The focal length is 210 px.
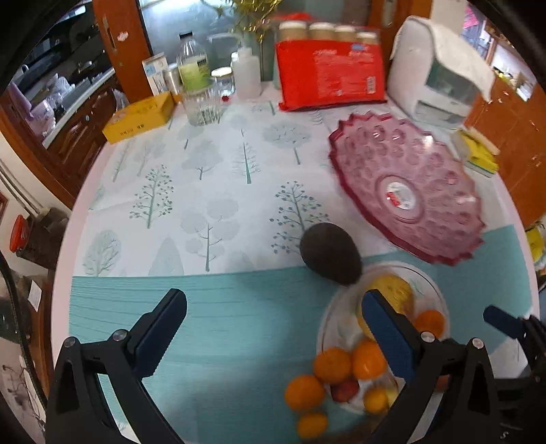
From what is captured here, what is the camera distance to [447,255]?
179 millimetres

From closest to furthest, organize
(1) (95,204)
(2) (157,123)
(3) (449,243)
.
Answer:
(3) (449,243)
(1) (95,204)
(2) (157,123)

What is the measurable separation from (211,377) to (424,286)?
29.8cm

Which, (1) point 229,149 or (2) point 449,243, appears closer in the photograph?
(2) point 449,243

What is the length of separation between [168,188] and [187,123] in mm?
189

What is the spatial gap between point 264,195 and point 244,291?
137mm

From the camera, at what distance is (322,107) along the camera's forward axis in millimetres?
404

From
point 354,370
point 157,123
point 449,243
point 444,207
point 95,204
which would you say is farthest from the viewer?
point 157,123

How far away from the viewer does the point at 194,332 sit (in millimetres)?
216

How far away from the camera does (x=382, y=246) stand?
0.258 meters

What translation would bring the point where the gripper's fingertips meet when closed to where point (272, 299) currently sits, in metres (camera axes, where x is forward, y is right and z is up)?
(0.104, 0.002, -0.043)

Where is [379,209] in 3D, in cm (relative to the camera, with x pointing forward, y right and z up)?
(27.5, 15.7, 3.3)

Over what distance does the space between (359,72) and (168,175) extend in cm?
45.4

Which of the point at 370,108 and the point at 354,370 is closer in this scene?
the point at 354,370

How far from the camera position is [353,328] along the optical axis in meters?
0.214

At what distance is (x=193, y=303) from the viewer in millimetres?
232

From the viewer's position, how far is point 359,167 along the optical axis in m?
0.293

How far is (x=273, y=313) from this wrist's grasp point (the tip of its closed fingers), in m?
0.112

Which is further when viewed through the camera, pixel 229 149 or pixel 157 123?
pixel 157 123

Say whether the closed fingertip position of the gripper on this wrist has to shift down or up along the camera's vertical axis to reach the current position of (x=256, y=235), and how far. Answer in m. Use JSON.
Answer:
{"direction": "up", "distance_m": 0.030}

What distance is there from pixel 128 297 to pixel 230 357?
0.532 ft

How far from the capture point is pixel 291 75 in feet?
1.066

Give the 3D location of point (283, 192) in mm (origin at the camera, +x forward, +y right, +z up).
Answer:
(299, 17, 57)

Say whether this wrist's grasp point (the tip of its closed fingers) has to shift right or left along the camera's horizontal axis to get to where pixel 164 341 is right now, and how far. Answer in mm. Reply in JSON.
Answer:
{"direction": "left", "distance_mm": 50}

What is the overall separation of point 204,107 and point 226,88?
0.429 feet

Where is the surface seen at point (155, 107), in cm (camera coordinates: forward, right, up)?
(36.6, -26.7, 28.7)

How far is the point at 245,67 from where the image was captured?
35.8cm
